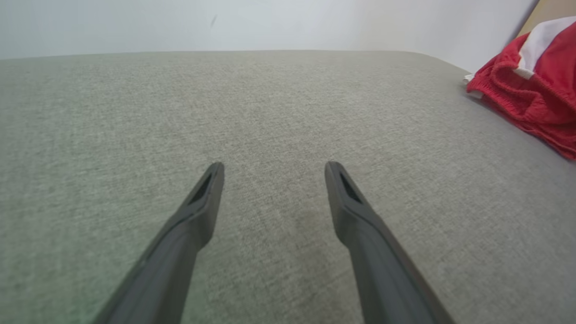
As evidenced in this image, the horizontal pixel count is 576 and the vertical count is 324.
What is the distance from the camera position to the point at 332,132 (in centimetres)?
18.7

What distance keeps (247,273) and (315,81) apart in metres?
0.218

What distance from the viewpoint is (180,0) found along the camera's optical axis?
14.74 inches

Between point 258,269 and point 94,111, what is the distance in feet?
0.457

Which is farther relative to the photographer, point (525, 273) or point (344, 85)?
point (344, 85)

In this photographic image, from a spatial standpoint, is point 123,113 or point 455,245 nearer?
point 455,245

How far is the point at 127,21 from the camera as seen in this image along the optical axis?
0.352m

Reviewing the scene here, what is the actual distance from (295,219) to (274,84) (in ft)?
0.516

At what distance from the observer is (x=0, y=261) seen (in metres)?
0.072

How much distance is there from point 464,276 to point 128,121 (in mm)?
195

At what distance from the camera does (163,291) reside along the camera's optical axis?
59mm

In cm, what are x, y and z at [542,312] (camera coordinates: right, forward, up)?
(11.6, 11.2, -6.8)

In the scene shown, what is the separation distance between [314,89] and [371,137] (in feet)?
0.270

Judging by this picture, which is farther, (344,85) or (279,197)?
(344,85)

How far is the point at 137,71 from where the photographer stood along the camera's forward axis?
0.209 meters

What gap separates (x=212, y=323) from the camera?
0.255 ft

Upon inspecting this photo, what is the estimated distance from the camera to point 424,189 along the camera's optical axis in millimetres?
158

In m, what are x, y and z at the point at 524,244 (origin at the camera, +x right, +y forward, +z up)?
(0.133, 0.143, -0.046)

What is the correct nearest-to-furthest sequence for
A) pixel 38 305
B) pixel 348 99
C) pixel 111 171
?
pixel 38 305 < pixel 111 171 < pixel 348 99

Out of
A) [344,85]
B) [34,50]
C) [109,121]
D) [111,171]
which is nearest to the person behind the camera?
[111,171]

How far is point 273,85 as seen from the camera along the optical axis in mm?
235

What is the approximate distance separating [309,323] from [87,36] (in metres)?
0.450

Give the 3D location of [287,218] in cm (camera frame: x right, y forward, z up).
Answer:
(0.0, 11.6, -2.6)
